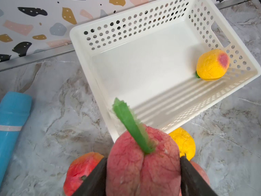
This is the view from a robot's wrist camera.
Query: How far off are the gripper fingertips from the basket at (142, 19)?
A) 40.2 in
B) 21.5 in
C) 11.4 in
Result: C
